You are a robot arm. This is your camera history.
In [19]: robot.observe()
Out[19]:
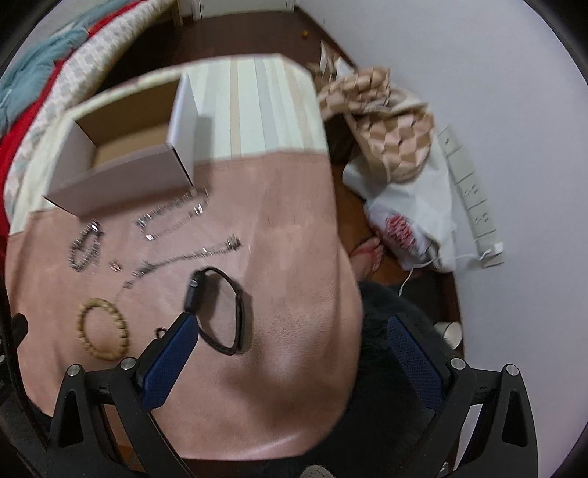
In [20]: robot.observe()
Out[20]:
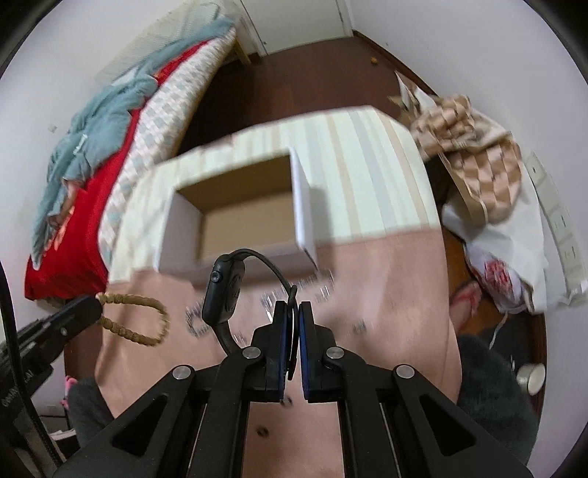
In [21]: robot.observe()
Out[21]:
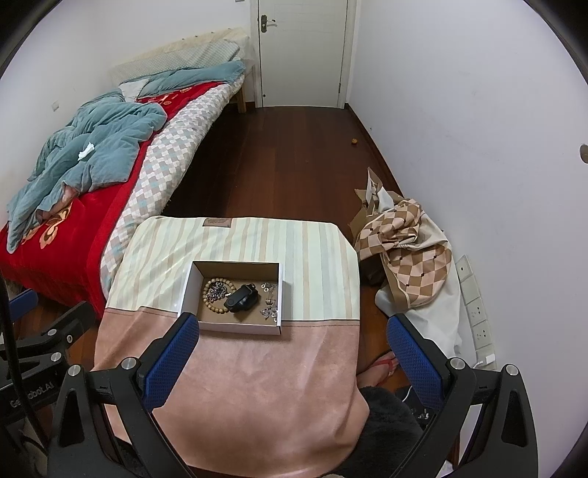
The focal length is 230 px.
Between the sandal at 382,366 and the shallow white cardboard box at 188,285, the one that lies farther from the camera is the sandal.
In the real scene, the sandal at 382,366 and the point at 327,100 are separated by 92.8 inches, point to point.
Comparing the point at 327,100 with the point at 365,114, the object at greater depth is the point at 327,100.
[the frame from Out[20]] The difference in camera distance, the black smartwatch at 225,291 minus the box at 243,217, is -7.5 inches.
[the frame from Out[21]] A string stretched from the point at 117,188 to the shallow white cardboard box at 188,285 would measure 20.0 inches.
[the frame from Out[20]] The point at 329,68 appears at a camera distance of 46.3 inches.
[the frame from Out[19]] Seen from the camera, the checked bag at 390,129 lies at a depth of 22.4 inches.
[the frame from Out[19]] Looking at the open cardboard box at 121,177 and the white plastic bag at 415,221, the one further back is the white plastic bag.
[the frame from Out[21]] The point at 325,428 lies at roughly 12.0 inches from the camera.
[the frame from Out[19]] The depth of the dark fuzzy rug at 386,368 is 7.7 inches.
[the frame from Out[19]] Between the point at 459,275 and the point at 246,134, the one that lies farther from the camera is the point at 459,275.
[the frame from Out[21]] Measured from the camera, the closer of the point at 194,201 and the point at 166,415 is the point at 166,415.
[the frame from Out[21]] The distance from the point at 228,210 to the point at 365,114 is 54.0 inches.
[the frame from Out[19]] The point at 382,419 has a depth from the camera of 5.8 inches.
